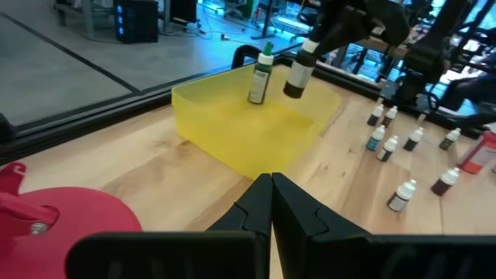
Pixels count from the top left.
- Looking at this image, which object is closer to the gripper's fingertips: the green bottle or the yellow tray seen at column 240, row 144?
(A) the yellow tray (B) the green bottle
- (A) the yellow tray
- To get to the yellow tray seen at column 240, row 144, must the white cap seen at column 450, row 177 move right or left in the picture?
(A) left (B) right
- (A) left
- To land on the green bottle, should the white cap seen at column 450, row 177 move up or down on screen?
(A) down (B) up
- (B) up
